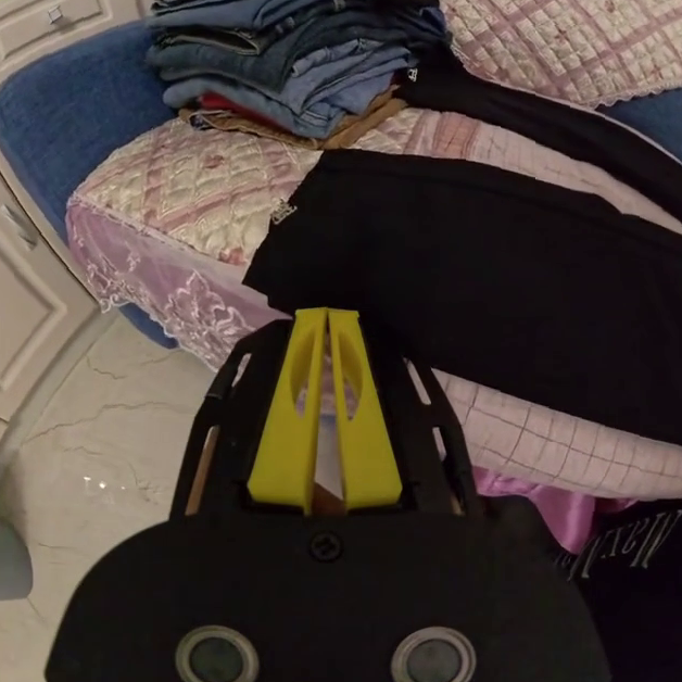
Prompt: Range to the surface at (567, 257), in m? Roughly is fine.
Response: approx. 0.27 m

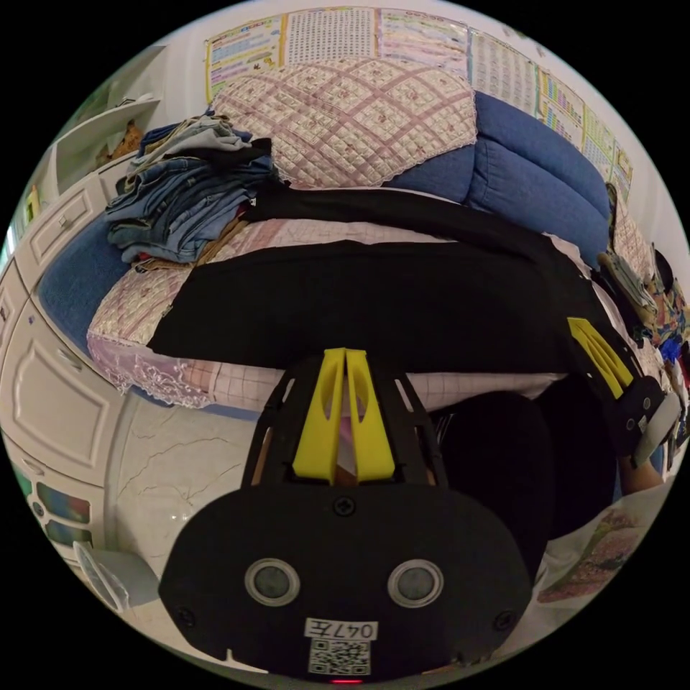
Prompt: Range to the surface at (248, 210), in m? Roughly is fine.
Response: approx. 0.56 m

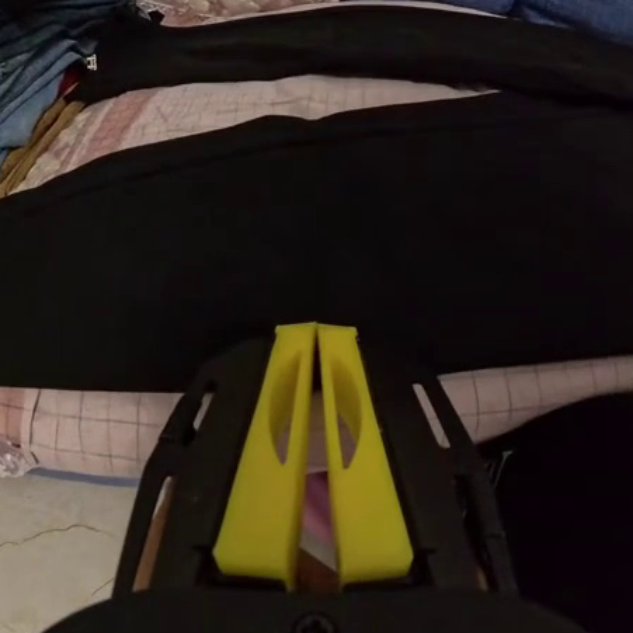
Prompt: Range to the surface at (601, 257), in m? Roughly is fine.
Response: approx. 0.30 m

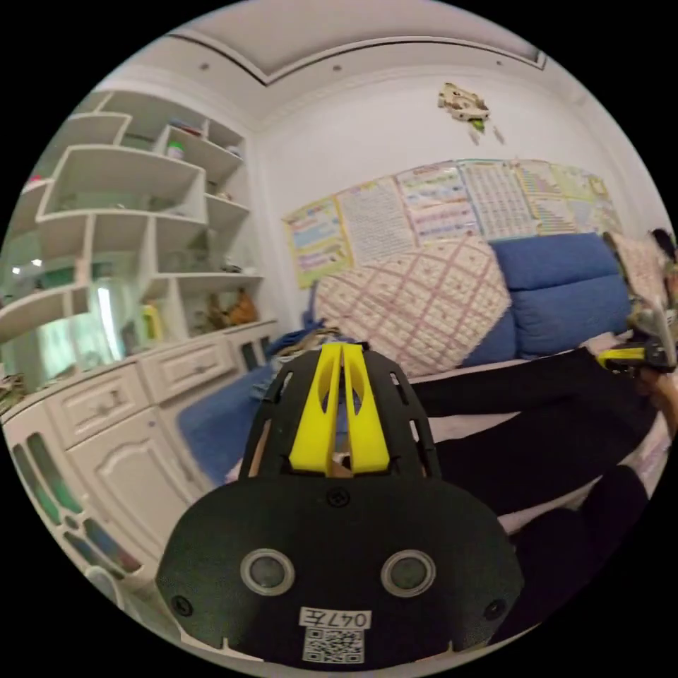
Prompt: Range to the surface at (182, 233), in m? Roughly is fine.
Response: approx. 1.24 m

